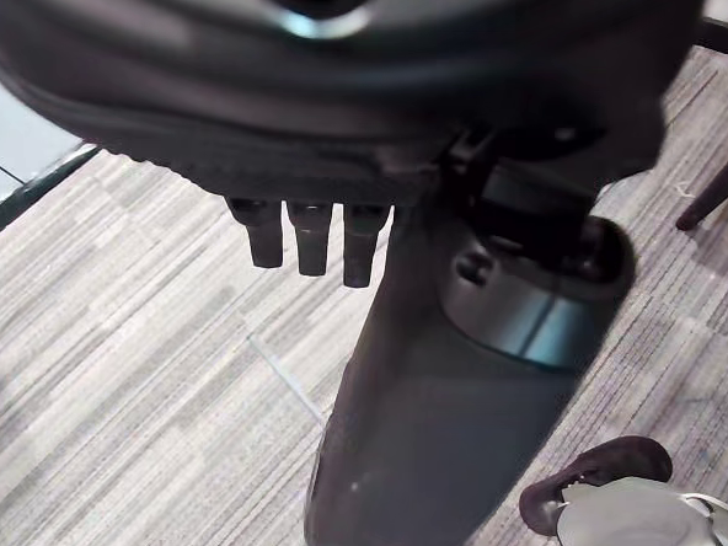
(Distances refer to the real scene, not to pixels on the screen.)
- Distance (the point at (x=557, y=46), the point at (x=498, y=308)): 1.5 inches
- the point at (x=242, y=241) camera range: 30.5 inches
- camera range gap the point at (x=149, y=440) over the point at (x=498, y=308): 21.9 inches
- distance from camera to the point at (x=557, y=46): 1.7 inches
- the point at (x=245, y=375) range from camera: 25.1 inches
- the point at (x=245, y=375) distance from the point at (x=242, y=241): 11.2 inches
